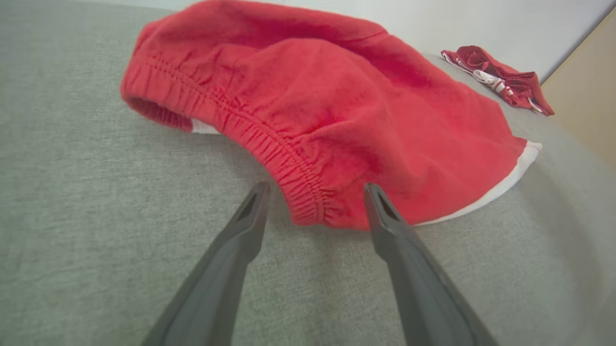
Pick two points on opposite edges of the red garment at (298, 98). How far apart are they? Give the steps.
Physical size ≈ 22.2 cm
Endpoints: (172, 15), (464, 207)
Size in the image = √((464 - 172)² + (207 - 15)²) = 349 px
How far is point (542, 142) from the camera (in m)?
0.315
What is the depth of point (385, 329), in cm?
11.2
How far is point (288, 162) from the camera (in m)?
0.115
